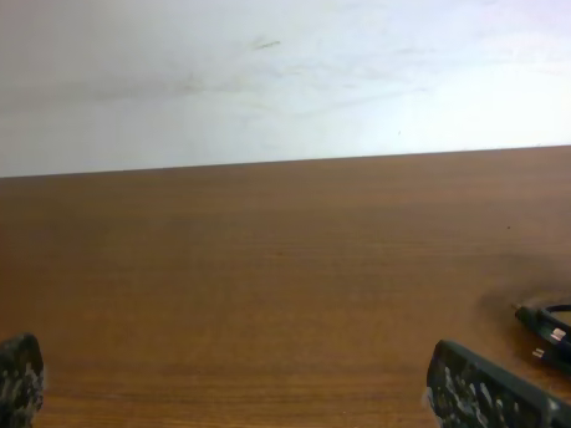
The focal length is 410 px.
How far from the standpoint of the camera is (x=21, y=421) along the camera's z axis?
8.0 centimetres

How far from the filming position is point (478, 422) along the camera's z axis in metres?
0.084

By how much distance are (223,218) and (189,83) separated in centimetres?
21.8

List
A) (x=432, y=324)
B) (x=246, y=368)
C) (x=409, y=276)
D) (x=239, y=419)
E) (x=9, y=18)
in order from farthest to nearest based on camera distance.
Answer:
(x=9, y=18) → (x=409, y=276) → (x=432, y=324) → (x=246, y=368) → (x=239, y=419)

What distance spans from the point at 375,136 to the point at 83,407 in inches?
19.77

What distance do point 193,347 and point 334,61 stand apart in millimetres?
418

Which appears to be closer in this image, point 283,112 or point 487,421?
point 487,421

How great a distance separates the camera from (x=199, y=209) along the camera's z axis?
510mm

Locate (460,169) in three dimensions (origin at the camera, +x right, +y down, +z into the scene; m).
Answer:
(0.232, -0.059, 0.565)

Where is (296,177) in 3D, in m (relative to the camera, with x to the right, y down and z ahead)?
(0.014, -0.051, 0.574)

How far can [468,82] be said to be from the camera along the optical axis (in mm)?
570

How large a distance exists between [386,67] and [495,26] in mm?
137

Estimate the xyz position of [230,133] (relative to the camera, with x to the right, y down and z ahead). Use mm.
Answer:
(-84, -122, 609)

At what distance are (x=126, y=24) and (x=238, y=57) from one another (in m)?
0.158

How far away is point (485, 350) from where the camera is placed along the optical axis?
0.305 meters

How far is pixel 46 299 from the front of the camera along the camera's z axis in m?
0.370

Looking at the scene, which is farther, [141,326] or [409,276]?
[409,276]

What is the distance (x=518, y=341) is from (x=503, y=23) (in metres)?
0.412

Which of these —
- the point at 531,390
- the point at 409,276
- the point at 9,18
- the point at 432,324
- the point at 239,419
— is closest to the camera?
the point at 531,390

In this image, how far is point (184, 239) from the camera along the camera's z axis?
451 millimetres

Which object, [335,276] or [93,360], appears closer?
[93,360]

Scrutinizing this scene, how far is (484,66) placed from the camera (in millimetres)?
560

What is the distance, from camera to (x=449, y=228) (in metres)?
0.445
